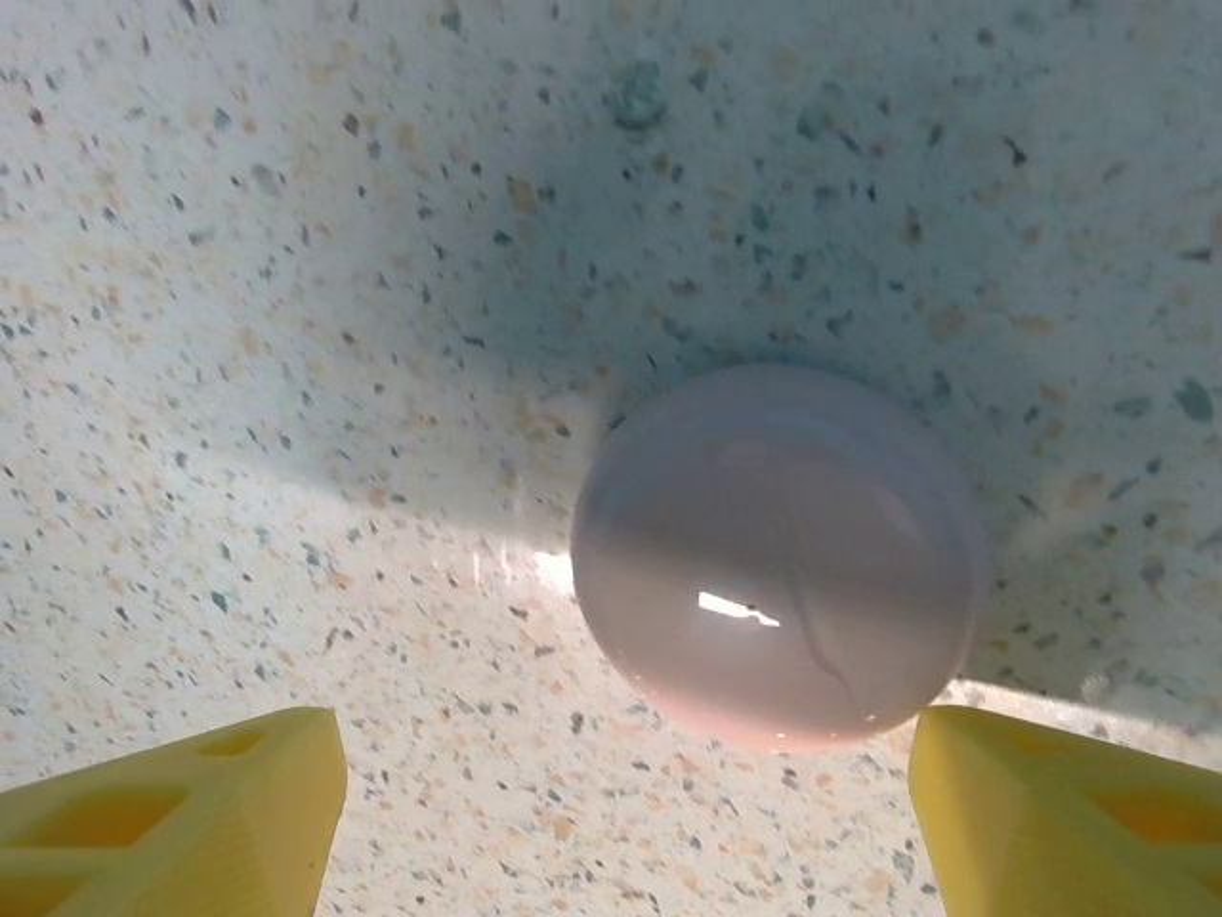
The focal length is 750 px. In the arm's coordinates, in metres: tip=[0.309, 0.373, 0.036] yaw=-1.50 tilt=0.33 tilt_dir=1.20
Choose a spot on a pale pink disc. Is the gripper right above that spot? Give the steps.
Pale pink disc: at (772, 554)
Going straight down, the gripper lands at: (641, 707)
Error right in the image ≈ 0.016 m
Error up in the image ≈ 0.026 m
Image right, in the arm's axes = (cos(yaw), sin(yaw)) = (cos(-1.50), sin(-1.50)) = (0.071, -0.997)
Image up, in the arm's axes = (-sin(yaw), cos(yaw)) = (0.997, 0.071)
Move = error right × image right + error up × image up = 0.016 × (0.071, -0.997) + 0.026 × (0.997, 0.071) = (0.027, -0.014) m
New position = tip + move = (0.309, 0.373) + (0.027, -0.014) = (0.336, 0.359) m
Length of the move = √(0.027² + (-0.014)²) = 0.030 m
Lined up (within 0.02 m)? 0.030 ≥ 0.02, so no
